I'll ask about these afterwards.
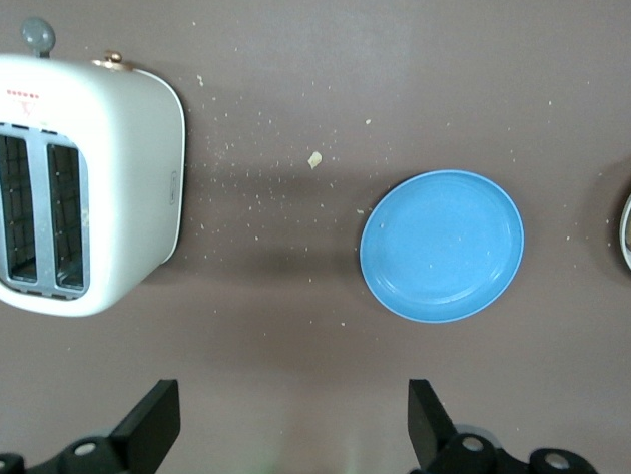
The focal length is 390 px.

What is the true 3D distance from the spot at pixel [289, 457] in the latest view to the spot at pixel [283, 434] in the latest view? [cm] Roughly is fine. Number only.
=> 5
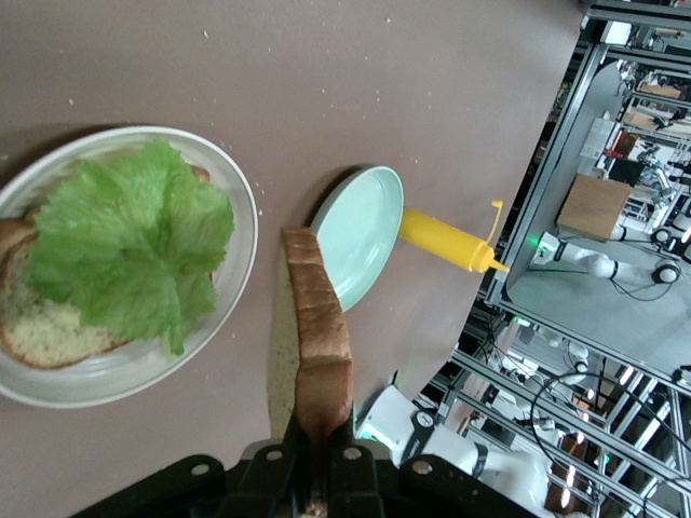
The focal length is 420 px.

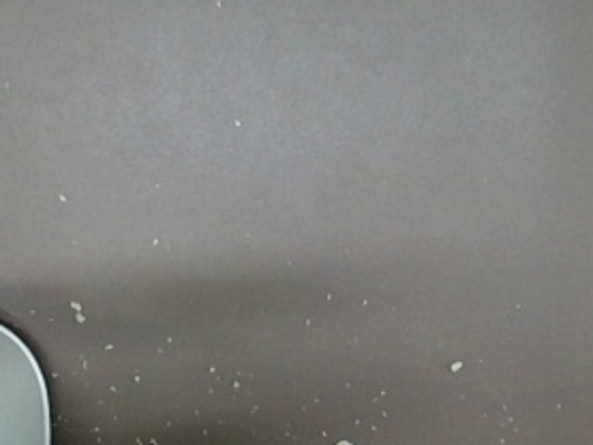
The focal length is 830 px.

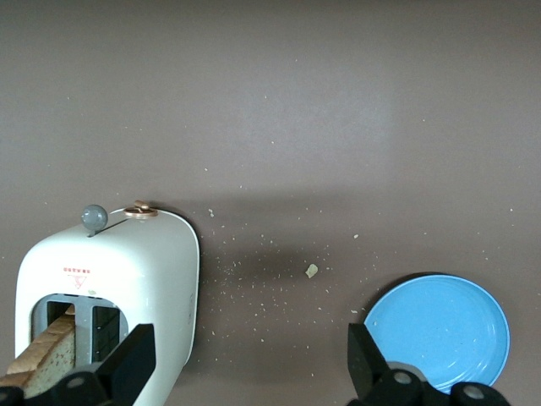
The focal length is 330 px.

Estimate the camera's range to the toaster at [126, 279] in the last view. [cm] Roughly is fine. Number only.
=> 29
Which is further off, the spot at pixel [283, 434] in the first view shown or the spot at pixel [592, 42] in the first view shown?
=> spot at pixel [283, 434] in the first view shown
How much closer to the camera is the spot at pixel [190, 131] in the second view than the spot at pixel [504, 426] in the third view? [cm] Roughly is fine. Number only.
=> 14
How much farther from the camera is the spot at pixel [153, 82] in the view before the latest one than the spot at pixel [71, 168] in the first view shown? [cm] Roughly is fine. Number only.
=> 7
